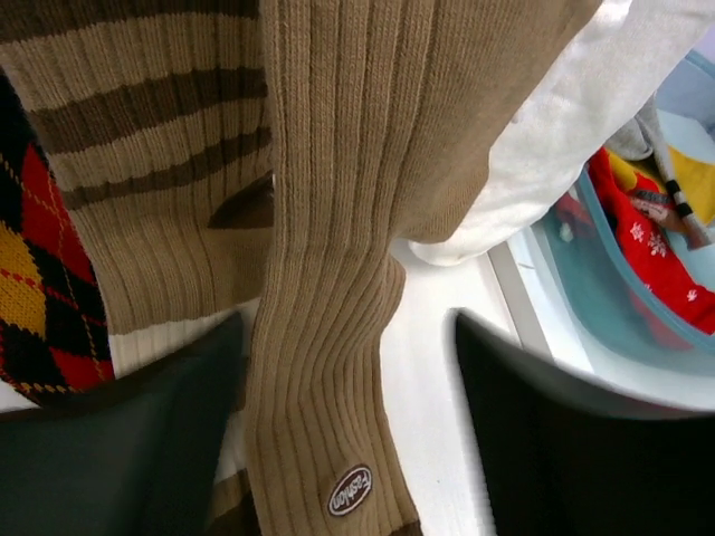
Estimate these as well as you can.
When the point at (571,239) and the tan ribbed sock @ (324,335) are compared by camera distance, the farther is the point at (571,239).
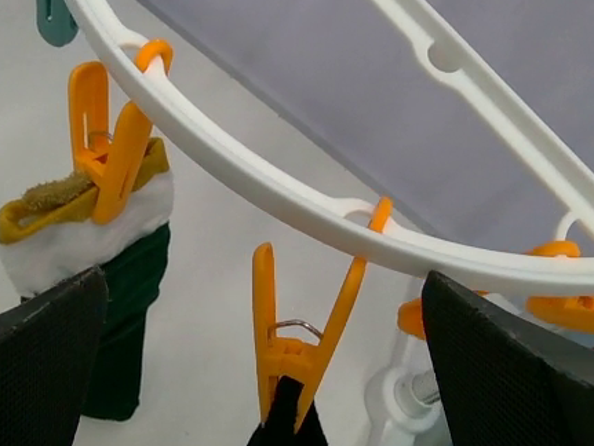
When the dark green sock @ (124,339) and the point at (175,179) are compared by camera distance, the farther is the point at (175,179).
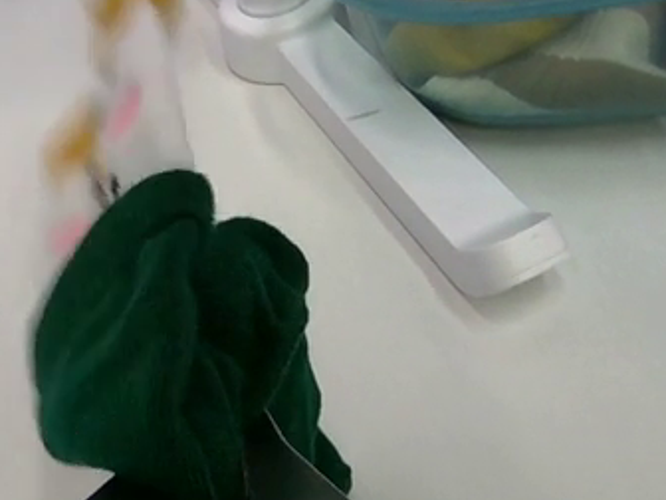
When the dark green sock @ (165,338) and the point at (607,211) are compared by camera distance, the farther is the point at (607,211).
